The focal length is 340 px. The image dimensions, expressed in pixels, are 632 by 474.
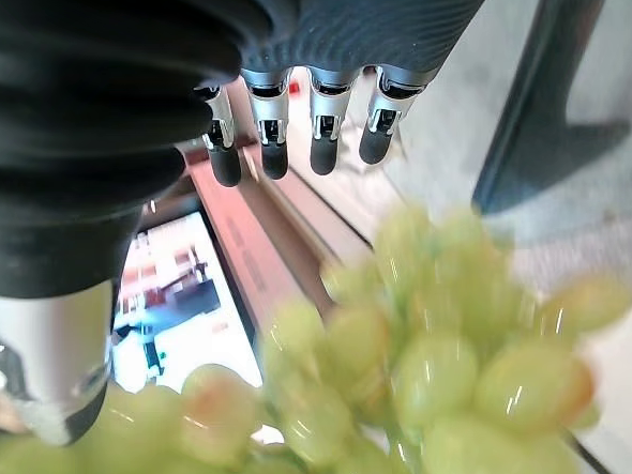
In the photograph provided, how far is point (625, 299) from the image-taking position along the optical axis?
80 mm

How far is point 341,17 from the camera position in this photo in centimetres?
6.2

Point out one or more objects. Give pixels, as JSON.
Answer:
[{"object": "grapes", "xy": [422, 362]}]

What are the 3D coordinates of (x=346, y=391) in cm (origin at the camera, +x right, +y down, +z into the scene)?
(0.6, 3.2, 7.1)

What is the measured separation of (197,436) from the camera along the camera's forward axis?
0.06 meters

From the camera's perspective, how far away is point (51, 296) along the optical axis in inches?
1.79

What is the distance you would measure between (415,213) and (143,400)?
0.244 feet

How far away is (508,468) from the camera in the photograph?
0.05 metres

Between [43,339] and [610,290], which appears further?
[610,290]

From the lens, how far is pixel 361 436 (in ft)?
0.21

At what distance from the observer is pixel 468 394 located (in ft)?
0.22

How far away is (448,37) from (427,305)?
5.7 cm

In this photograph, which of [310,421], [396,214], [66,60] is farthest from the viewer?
[396,214]

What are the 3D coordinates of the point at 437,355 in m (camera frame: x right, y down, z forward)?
(0.024, 0.024, 0.068)

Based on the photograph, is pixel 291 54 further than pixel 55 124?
Yes

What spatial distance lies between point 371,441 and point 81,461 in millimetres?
50

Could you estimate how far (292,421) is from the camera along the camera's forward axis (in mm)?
61
